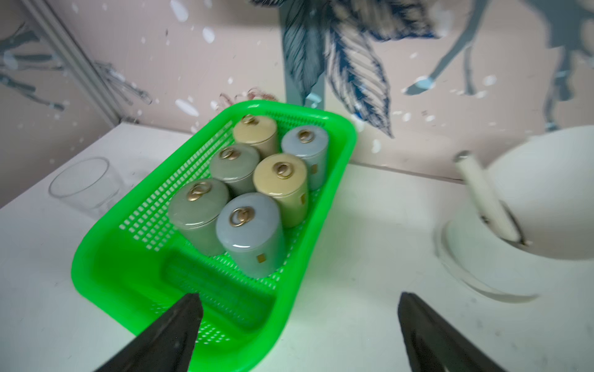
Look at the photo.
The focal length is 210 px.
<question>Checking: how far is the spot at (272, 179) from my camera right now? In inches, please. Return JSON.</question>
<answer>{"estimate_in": 12}</answer>
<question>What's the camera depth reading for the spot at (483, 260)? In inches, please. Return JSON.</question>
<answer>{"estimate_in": 9}</answer>
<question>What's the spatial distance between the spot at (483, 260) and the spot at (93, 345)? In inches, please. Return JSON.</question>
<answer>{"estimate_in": 19}</answer>
